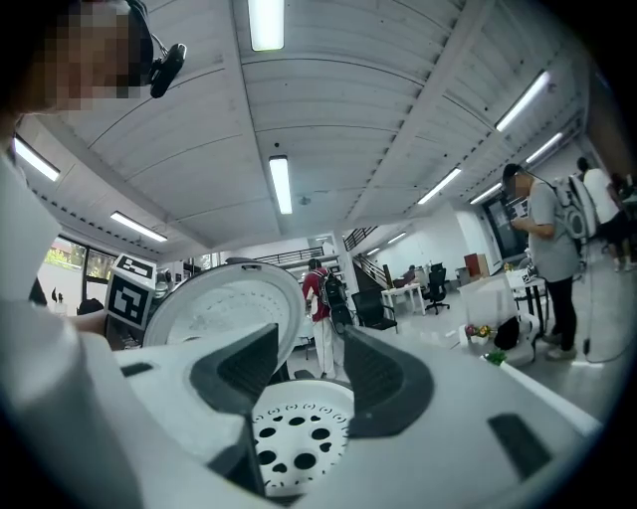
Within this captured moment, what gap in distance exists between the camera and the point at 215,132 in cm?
115.8

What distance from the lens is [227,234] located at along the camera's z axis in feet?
10.70

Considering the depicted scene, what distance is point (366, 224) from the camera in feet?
13.04

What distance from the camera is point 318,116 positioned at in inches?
50.65

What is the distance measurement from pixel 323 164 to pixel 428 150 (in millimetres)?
1830

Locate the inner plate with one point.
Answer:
(295, 437)

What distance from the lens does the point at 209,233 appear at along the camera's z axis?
3014 mm

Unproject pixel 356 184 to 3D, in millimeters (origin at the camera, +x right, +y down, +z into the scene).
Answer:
(849, -1290, 2588)

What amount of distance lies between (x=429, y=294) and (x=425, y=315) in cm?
46.5

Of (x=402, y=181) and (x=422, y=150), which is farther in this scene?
(x=402, y=181)

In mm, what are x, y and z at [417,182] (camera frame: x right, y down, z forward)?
(2314, -1552, 2693)

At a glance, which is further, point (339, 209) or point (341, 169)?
point (339, 209)

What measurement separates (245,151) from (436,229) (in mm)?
4968

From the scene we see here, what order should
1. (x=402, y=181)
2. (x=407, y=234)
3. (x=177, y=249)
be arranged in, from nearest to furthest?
(x=402, y=181), (x=177, y=249), (x=407, y=234)

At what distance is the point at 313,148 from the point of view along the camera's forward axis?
5.581 feet

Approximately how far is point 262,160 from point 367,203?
7.620 ft

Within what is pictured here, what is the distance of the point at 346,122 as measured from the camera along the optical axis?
4.566 feet

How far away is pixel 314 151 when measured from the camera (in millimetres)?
1753
